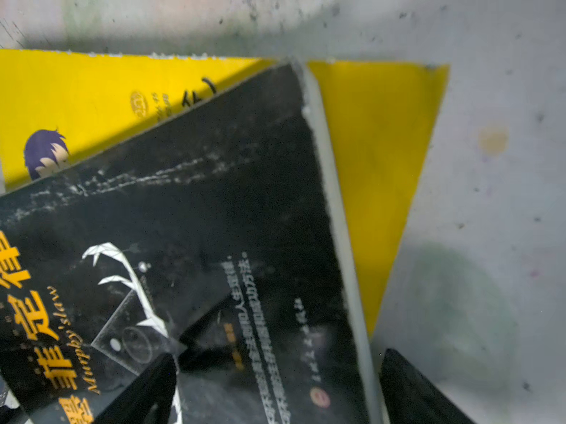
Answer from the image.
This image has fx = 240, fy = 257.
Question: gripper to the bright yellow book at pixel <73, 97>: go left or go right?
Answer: Easy: left.

